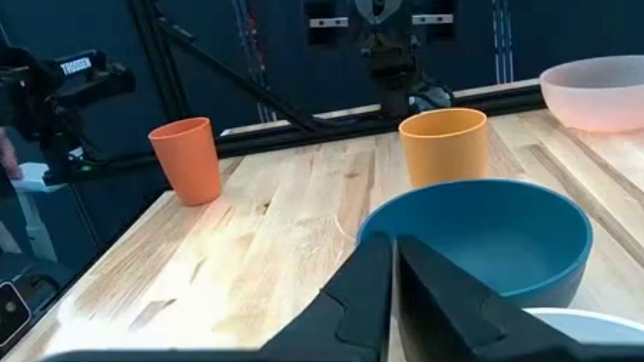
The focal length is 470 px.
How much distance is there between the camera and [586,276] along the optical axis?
13.32 inches

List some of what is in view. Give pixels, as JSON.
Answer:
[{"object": "white-mint bowl", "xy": [578, 336]}]

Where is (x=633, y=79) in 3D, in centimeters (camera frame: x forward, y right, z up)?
(61.4, 43.0, 14.0)

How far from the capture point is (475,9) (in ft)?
5.157

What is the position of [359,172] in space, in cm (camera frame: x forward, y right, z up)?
(63.0, 5.2, 1.2)

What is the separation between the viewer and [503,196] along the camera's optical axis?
34.9 centimetres

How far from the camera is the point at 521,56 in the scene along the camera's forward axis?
1.588 meters

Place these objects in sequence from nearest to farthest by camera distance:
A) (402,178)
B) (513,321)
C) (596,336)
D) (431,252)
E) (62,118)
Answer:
(513,321), (431,252), (596,336), (402,178), (62,118)

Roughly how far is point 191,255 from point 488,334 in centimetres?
48.2

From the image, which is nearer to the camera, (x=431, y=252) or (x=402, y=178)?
(x=431, y=252)

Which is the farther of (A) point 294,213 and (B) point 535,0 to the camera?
(B) point 535,0

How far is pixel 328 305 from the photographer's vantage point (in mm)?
70

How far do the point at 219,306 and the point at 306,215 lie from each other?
0.166 metres

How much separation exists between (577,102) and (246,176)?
463 millimetres

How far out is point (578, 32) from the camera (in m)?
1.512

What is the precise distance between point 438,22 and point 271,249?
1.094ft

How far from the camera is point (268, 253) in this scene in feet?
1.567

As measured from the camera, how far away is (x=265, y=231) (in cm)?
52.4
